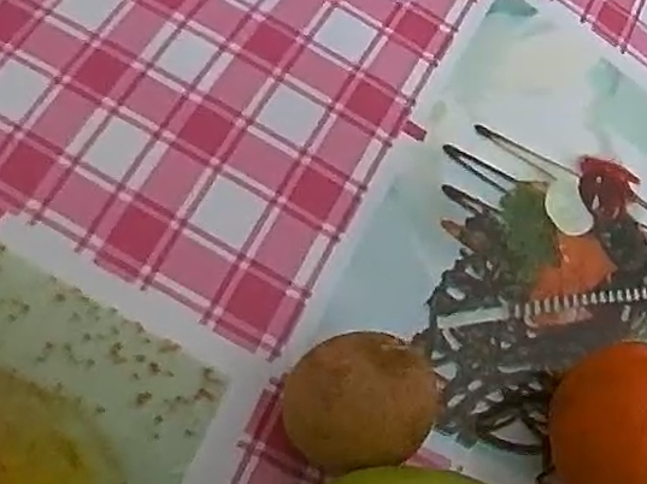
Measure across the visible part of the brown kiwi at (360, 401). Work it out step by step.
Real span ≈ 2.8 cm
Opposite edges: (280, 416), (442, 386)
Apparent span = √((442 − 280)² + (416 − 386)²) = 165 px
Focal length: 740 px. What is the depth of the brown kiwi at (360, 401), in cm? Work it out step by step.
Distance = focal length × real span / apparent span = 740 × 2.8 / 165 = 12.6 cm
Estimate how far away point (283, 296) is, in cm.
13.9
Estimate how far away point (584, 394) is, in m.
0.137
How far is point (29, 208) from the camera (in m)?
0.121
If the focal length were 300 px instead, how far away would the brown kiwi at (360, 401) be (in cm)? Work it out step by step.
Distance = focal length × real span / apparent span = 300 × 2.8 / 165 = 5.1 cm
